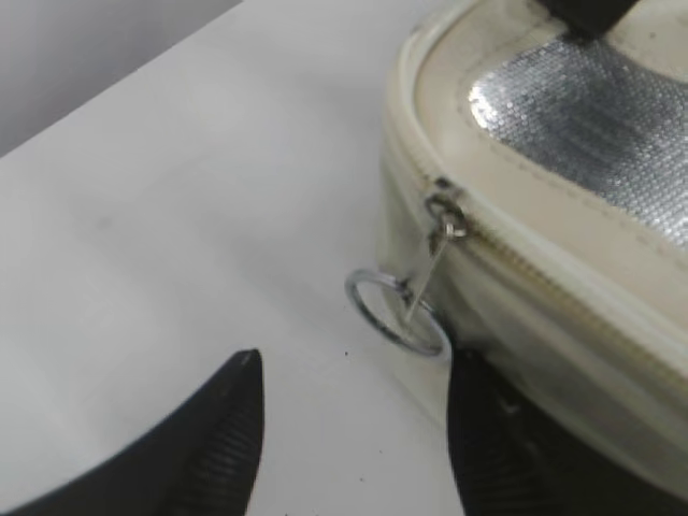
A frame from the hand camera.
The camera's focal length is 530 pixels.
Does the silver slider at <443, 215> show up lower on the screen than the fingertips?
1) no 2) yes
1
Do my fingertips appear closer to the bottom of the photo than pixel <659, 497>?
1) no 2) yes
1
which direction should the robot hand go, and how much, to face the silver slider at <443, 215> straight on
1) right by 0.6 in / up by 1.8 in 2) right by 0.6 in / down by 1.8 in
1
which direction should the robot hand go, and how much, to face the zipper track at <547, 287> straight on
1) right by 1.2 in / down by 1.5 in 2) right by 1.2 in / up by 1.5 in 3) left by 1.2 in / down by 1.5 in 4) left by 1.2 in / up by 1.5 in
2
